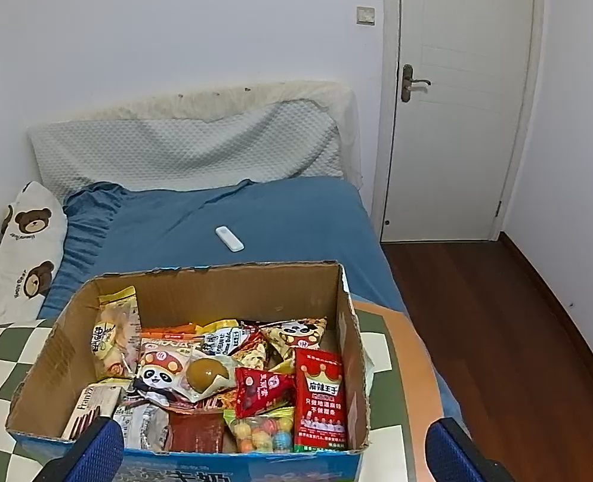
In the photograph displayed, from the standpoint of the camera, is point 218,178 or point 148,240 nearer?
point 148,240

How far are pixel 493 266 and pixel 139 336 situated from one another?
203.8cm

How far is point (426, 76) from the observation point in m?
1.566

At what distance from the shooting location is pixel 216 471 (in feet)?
0.777

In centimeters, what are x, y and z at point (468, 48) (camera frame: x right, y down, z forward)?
(83.2, -97.9, 148.4)

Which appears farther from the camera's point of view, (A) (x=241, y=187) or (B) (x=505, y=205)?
(B) (x=505, y=205)

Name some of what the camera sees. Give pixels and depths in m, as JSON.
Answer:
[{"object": "dozen snack packets", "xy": [319, 405], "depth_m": 0.338}, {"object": "bed", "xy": [276, 220], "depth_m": 1.382}]

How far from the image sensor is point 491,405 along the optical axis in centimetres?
119.9

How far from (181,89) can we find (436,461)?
5.503 feet

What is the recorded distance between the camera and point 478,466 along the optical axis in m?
0.072

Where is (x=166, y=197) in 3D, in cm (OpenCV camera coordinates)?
(-56.2, -20.4, 154.4)

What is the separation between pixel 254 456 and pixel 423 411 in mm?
199

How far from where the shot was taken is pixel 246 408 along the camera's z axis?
32.5 cm

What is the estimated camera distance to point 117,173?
5.123 ft

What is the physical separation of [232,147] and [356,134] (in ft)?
1.844

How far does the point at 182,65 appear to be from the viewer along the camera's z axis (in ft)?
4.701

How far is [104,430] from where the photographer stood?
3.38 inches

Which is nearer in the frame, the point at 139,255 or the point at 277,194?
the point at 139,255
